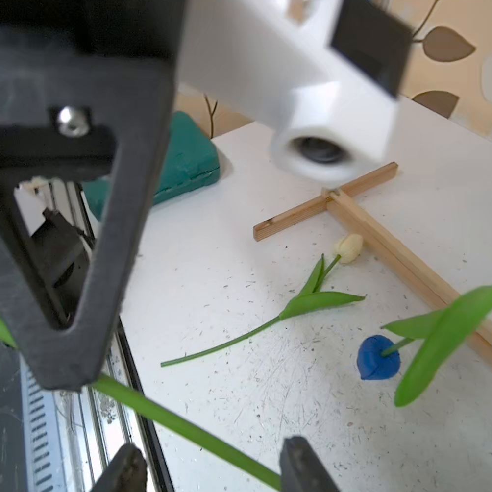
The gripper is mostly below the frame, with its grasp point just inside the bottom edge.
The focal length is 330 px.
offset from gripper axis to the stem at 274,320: Right 3.3 in, then down 6.0 in.
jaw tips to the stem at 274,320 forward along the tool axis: 11.7 in.
